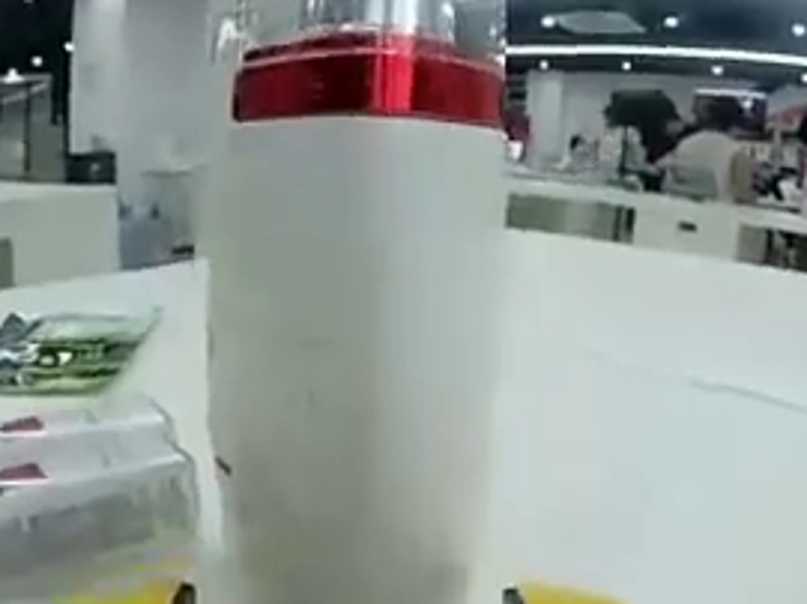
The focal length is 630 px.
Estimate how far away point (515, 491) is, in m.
0.216
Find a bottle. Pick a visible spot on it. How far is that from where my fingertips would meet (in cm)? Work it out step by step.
Where the fingertips would meet: pixel (403, 574), depth ≈ 12.8 cm
Bottle: pixel (354, 198), depth ≈ 8.8 cm
Forward = object depth - fingertip depth = 8.8 - 12.8 = -4.0 cm
Right of the fingertips ≈ -1.1 cm
Down from the fingertips ≈ -7.2 cm
Straight-line distance = sqrt(forward^2 + right^2 + down^2) = sqrt((-4.0)^2 + (-1.1)^2 + (-7.2)^2) = 8.3 cm
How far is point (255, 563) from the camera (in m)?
0.107
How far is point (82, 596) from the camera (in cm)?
14.9
